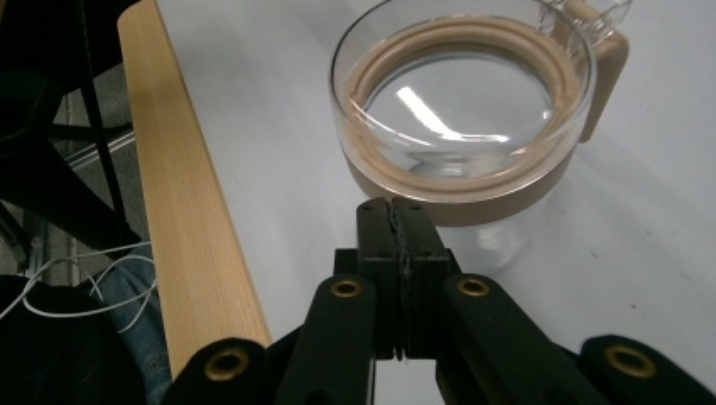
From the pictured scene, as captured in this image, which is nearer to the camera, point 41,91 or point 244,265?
point 244,265

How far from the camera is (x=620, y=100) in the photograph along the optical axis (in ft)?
0.702

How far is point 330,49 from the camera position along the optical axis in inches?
11.39

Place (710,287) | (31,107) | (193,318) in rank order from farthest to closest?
(31,107) > (193,318) > (710,287)

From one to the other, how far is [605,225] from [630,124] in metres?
0.067

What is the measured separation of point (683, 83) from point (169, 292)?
0.326 meters

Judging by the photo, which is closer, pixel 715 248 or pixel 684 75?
pixel 715 248

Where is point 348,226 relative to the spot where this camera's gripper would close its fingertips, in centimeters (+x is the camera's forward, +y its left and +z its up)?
(10.1, 1.4, -0.8)

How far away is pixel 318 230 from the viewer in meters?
0.217

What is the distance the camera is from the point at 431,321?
7.6 cm

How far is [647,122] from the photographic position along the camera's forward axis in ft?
0.670

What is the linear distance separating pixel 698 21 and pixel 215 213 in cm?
32.9

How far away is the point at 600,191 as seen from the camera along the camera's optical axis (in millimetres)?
192

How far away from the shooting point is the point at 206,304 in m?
0.210

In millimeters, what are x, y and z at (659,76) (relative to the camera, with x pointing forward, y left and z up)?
(216, -179, 74)

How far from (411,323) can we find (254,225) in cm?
16.9

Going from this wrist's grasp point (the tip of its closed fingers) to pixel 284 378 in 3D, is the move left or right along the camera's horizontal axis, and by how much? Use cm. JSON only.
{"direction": "left", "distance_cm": 1.9}

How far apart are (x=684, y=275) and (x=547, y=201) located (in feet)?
0.215

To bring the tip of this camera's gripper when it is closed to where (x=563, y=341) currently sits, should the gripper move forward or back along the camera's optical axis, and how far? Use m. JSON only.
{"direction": "forward", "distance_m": 0.052}

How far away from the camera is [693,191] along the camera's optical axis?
18.3 centimetres

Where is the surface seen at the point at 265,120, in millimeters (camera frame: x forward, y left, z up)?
(267, 66, 59)

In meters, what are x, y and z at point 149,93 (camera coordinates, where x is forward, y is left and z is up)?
(0.315, 0.180, 0.094)

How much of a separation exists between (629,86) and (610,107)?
0.019 metres

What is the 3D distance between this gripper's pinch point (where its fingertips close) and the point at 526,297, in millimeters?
105

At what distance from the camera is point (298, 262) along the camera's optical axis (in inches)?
8.26

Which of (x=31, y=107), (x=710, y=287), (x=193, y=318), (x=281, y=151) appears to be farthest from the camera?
(x=31, y=107)

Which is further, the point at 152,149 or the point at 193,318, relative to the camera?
the point at 152,149
